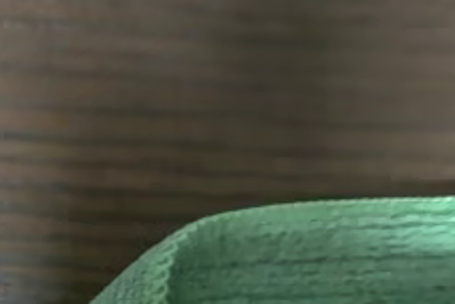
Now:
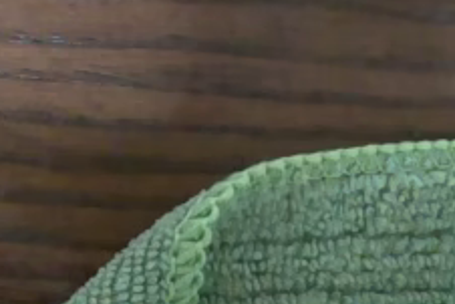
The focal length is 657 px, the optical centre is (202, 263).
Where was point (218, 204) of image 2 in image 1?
[177, 243]
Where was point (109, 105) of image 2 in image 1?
[110, 180]
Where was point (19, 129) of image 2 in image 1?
[52, 195]
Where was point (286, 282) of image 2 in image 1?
[222, 292]
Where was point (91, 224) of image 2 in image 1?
[98, 255]
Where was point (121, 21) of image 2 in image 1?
[117, 127]
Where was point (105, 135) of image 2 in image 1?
[107, 199]
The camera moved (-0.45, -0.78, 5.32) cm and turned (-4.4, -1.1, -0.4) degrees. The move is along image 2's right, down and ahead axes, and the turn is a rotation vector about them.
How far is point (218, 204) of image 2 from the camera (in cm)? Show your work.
In image 1: (177, 243)
Lens distortion: small
Corrected for the turn = (177, 243) rotated by (4.4, 1.1, 0.4) degrees = (190, 192)
Parallax in x = 190 − 218 = -28 px
Pixels from centre = 190 − 202 = -12 px
Depth = (focal length × move right − pixels from centre × move ahead) ÷ parallax = (657 × (-0.45) − (-12) × 5.32) ÷ (-28) = (-295.65 − (-63.84)) ÷ (-28) = -231.81 ÷ (-28) = 8.3 cm
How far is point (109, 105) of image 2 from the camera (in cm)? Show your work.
In image 1: (110, 180)
Lens distortion: small
Corrected for the turn = (110, 180) rotated by (4.4, 1.1, 0.4) degrees = (123, 128)
Parallax in y = 128 − 105 = 23 px
Pixels from centre = 128 − 263 = -135 px
Depth = (focal length × move down − pixels from centre × move ahead) ÷ parallax = (657 × (-0.78) − (-135) × 5.32) ÷ 23 = (-512.46 − (-718.2)) ÷ 23 = 205.74 ÷ 23 = 8.9 cm
